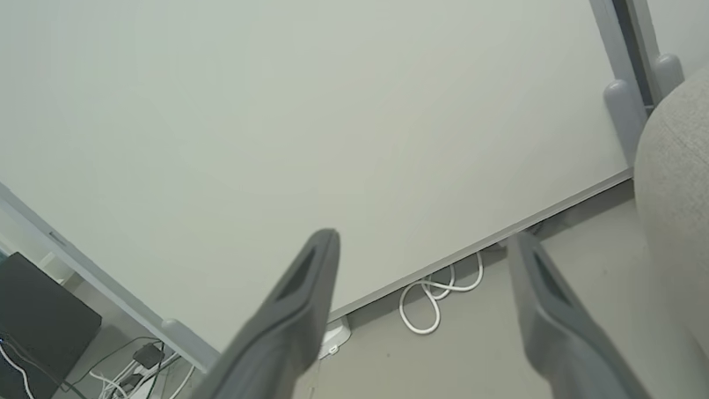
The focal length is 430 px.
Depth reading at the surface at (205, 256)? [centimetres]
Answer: 85.2cm.
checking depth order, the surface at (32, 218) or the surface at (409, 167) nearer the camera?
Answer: The surface at (409, 167).
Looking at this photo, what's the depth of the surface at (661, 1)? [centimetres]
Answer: 55.5cm.
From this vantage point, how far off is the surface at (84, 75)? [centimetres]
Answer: 69.8cm.
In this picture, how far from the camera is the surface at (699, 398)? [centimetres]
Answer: 42.7cm.
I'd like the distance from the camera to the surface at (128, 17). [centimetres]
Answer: 65.0cm.
